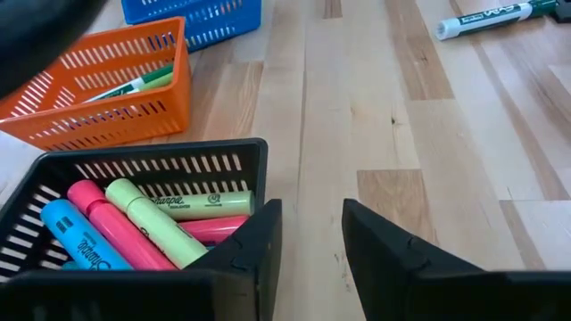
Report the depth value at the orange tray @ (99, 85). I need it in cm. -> Roughly 31 cm
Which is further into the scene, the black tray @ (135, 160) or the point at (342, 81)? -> The point at (342, 81)
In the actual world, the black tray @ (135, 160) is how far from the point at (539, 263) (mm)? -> Roughly 249 mm
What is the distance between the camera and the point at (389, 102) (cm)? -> Roughly 25 cm
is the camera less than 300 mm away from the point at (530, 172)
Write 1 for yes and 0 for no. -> 1
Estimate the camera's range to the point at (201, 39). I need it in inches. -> Roughly 13 in
